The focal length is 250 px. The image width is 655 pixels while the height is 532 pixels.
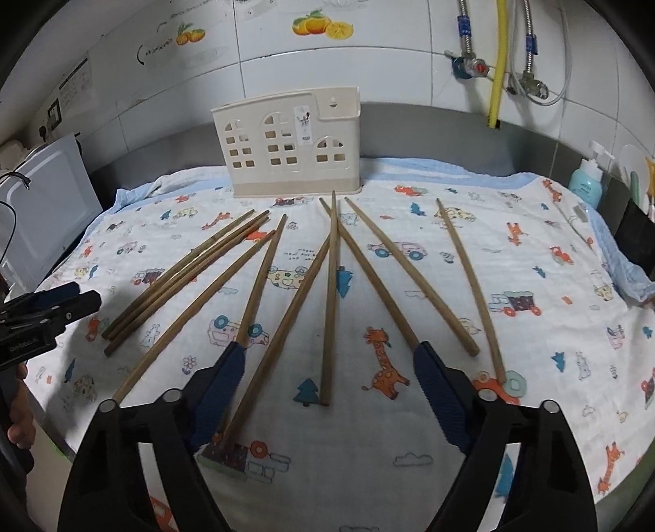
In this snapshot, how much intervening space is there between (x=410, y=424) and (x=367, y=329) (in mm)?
74

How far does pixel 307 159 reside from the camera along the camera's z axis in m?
0.30

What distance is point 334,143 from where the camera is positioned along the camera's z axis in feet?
0.92

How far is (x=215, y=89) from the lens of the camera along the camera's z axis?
0.34m

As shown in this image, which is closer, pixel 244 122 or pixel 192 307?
pixel 192 307

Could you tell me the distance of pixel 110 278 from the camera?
24.4 centimetres

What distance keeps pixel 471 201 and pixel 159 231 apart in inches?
17.79

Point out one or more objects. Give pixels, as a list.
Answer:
- blue bottle (587,181)

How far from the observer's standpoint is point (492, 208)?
0.28 m

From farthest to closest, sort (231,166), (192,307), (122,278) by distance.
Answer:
(231,166) → (122,278) → (192,307)

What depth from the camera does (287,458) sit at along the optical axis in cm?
11.5

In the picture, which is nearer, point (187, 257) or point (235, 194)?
point (187, 257)

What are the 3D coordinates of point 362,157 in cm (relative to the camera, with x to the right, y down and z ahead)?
(6.2, -21.3, 40.6)

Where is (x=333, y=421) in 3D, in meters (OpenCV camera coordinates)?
(0.004, 0.084, 0.131)

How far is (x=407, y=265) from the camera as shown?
214 mm

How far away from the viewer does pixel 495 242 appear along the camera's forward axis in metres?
0.23

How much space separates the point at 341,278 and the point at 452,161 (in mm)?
356

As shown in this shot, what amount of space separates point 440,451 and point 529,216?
33.9 cm
